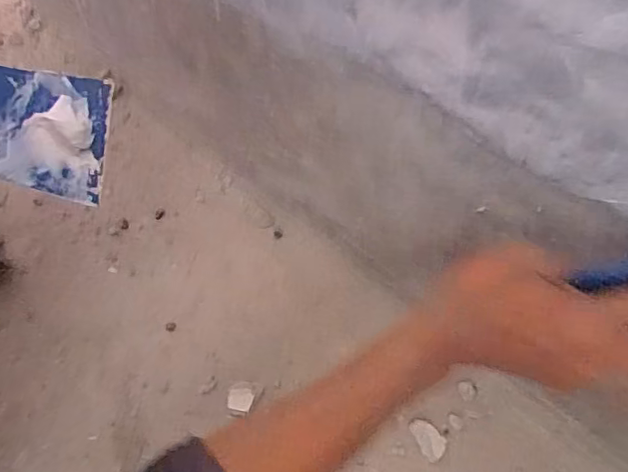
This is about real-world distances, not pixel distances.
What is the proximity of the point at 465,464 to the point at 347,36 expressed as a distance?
1.268 ft

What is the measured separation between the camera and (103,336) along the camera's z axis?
0.567 meters

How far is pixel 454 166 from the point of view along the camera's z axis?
1.288 ft

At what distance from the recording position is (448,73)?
345 millimetres

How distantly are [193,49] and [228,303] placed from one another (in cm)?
25.8

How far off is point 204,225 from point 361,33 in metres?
0.332

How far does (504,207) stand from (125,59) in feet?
1.635

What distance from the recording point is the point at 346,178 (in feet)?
1.624

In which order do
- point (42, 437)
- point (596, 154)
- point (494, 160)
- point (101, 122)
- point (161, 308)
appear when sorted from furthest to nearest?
point (161, 308) > point (42, 437) > point (101, 122) > point (494, 160) > point (596, 154)

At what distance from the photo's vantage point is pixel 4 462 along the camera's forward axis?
0.496 metres

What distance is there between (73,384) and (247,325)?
0.596ft

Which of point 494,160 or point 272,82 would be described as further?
point 272,82

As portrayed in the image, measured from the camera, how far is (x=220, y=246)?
62.4 cm

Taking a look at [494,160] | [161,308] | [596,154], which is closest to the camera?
[596,154]

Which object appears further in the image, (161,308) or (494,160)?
(161,308)

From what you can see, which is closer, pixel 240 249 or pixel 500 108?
pixel 500 108

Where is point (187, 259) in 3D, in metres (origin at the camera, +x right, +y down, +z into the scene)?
(-0.141, 0.026, 0.616)

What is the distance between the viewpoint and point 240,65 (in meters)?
0.497

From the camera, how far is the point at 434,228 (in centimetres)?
44.8

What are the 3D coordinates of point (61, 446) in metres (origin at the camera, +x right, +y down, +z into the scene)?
(-0.237, 0.197, 0.510)

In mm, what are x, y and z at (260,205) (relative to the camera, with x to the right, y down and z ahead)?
(-62, -35, 642)

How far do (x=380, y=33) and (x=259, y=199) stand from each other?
0.317m

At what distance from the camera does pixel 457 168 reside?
0.392 metres
